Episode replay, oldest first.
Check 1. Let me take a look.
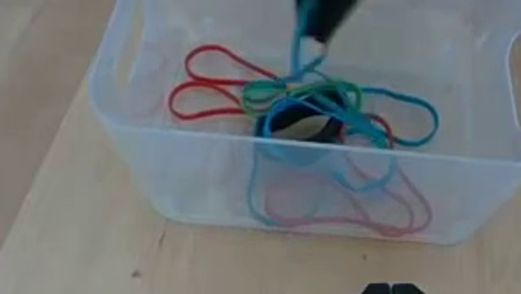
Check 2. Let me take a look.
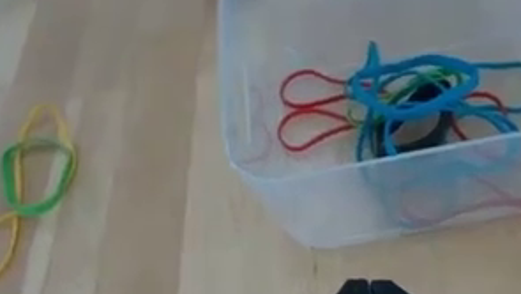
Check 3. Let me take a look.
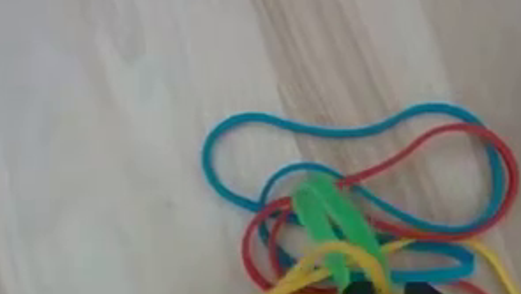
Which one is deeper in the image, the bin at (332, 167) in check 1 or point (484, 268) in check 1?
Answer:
point (484, 268) in check 1
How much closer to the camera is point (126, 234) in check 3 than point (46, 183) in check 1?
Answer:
143mm
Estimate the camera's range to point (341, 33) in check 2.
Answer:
350mm
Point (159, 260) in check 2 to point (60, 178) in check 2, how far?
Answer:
95mm
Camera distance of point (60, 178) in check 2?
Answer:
366mm
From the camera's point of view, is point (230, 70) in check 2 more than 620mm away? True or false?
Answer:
false
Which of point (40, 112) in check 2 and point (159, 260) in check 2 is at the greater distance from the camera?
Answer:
point (40, 112) in check 2
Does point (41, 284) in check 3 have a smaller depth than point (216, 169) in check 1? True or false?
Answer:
true
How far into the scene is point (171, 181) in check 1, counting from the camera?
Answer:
262mm
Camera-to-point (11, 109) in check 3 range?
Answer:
176mm
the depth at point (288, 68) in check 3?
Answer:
166mm
